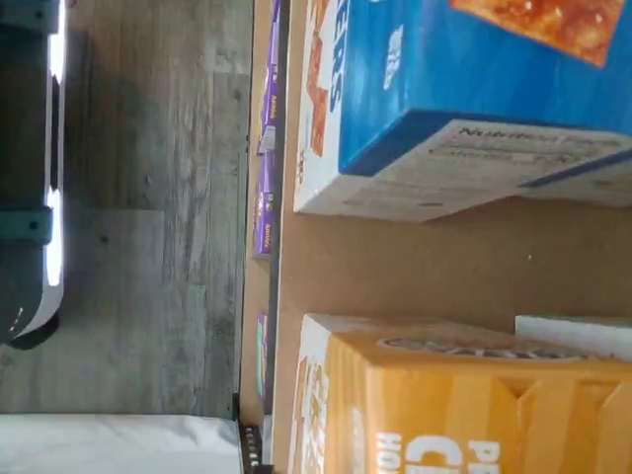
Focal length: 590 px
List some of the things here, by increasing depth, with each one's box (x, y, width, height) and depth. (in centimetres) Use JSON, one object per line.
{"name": "blue cracker box", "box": [294, 0, 338, 221], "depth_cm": 12.2}
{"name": "white box", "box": [515, 315, 117, 46], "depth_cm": 26.2}
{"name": "purple box", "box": [253, 151, 22, 107], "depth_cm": 78.7}
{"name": "purple box", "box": [258, 0, 22, 154], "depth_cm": 79.6}

